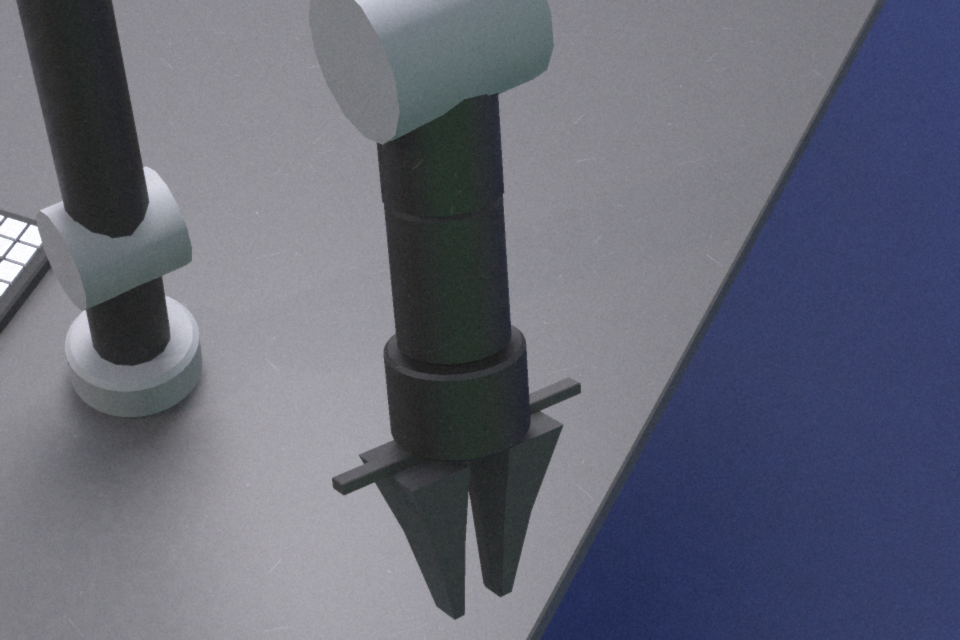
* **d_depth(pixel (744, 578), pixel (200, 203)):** 0.79 meters.
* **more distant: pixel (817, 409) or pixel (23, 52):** Pixel (817, 409).
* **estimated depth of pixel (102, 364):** 1.19 meters.
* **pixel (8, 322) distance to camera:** 1.26 meters.
